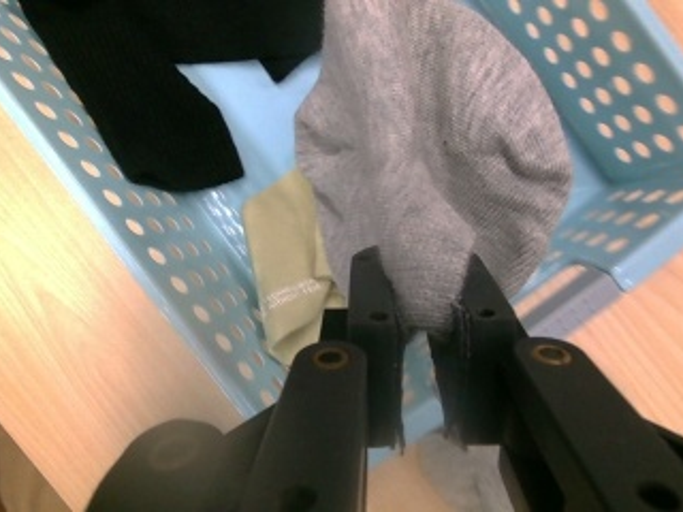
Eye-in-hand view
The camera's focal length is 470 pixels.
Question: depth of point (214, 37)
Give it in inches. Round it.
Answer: 10 inches

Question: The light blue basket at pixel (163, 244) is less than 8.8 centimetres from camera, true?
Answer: no

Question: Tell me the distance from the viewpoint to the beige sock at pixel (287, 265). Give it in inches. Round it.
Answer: 9 inches

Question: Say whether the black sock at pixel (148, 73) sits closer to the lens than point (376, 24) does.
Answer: no

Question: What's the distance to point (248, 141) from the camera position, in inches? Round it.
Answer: 10 inches

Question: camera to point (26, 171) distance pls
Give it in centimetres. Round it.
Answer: 27 centimetres

